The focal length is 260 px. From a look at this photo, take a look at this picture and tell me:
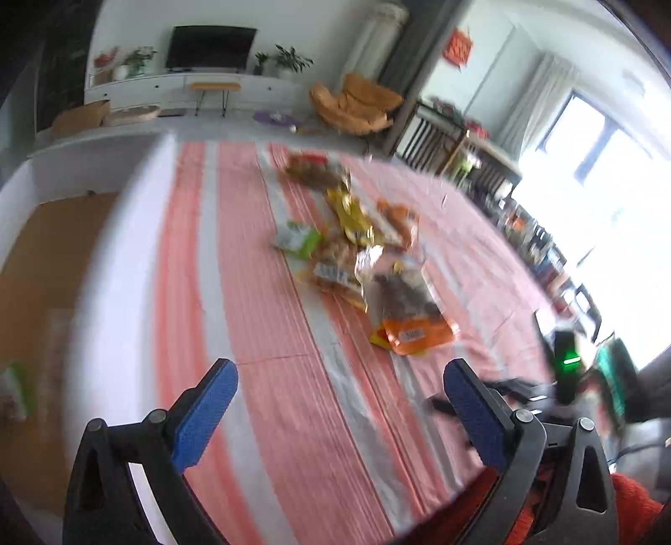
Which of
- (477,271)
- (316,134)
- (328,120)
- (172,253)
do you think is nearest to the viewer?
(172,253)

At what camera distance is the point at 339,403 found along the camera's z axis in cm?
23.8

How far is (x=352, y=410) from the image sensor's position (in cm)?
23.7

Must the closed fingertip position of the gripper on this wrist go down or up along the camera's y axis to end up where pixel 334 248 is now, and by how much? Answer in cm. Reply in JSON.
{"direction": "up", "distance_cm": 8.8}

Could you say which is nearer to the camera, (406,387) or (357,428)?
(357,428)

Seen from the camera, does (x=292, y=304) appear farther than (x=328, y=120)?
No

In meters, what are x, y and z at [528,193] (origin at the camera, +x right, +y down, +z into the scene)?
(2.432, -1.210, 2.504)

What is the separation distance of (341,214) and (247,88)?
2.590m

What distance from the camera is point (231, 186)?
1.262 ft

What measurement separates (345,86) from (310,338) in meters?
2.713

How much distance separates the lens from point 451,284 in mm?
437

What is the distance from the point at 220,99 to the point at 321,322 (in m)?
2.746

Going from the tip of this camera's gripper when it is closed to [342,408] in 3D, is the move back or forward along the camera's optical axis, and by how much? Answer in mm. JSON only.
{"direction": "forward", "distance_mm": 105}

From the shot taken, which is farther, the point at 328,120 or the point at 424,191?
the point at 328,120

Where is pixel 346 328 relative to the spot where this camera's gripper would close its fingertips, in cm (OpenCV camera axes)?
(0.8, 1.4, 16.6)

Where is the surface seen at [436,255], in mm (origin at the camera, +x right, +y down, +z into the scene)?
(191, -63, 482)

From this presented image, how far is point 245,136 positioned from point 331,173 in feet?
5.877

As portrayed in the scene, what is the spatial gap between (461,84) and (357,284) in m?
2.975

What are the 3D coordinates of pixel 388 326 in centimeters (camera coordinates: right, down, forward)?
(5.8, 4.7, 30.1)

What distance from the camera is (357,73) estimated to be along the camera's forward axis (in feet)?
6.719

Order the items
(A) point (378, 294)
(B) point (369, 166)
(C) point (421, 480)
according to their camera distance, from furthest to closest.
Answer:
(B) point (369, 166), (A) point (378, 294), (C) point (421, 480)

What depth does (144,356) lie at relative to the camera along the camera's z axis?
18.7cm

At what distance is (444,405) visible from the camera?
0.885ft

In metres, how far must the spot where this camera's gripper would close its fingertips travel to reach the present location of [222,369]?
0.059

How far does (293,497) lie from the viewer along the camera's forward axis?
0.539ft

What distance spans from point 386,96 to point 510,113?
1910mm

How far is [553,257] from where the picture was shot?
84.0 centimetres
